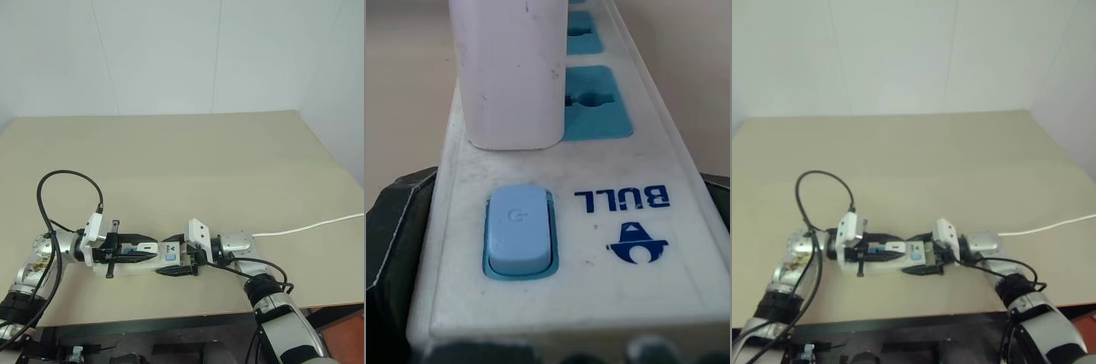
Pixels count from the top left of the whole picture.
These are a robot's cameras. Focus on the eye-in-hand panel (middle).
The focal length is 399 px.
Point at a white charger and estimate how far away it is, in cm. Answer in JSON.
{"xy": [506, 23], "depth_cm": 7.2}
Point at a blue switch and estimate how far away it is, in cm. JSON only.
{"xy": [517, 227], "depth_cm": 6.9}
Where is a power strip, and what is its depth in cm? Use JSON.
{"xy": [618, 235], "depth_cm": 7.0}
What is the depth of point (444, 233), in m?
0.07
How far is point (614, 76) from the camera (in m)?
0.11
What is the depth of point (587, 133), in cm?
9.0
